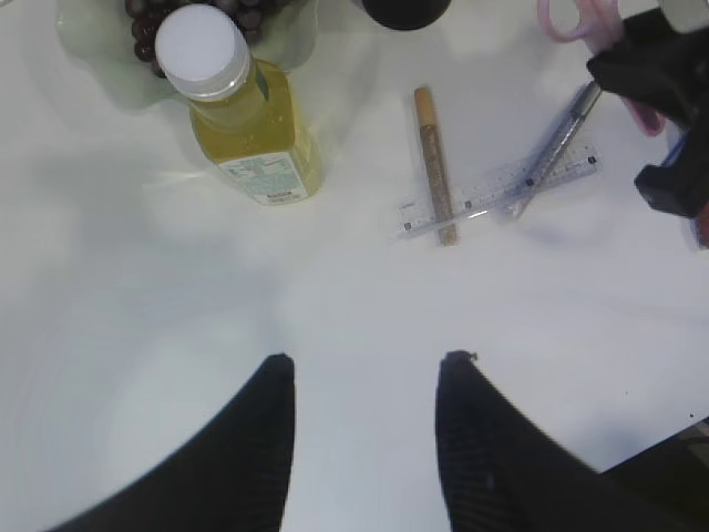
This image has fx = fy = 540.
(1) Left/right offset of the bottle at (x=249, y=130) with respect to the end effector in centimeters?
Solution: 6.2 cm left.
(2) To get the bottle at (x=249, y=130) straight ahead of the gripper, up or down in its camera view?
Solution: Up.
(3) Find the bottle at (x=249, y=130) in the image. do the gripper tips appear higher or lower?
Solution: Lower.
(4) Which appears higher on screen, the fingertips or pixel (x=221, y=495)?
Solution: The fingertips.
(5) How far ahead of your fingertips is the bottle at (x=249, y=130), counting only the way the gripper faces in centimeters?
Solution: 20.4 cm.
